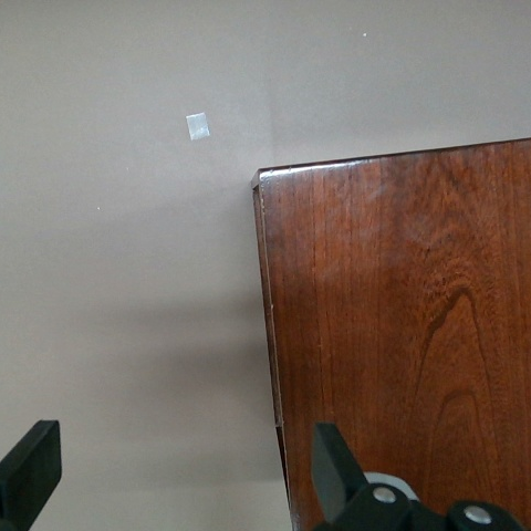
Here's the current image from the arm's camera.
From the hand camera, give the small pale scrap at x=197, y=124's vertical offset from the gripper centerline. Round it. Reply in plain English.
Offset is 8 in up.
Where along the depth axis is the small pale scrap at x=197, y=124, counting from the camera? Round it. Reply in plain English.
It's roughly 21 in from the lens.
